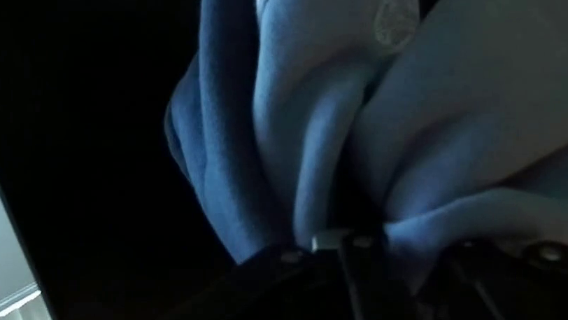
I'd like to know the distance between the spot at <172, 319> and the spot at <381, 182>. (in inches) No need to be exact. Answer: approx. 3 inches
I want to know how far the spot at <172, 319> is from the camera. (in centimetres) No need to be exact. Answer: approx. 10 centimetres
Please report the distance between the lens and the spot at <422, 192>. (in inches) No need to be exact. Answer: approx. 5 inches
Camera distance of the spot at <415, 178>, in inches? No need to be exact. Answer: approx. 6 inches
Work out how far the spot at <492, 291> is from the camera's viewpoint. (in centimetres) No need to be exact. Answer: approx. 10 centimetres
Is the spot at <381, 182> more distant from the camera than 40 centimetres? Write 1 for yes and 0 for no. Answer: 0
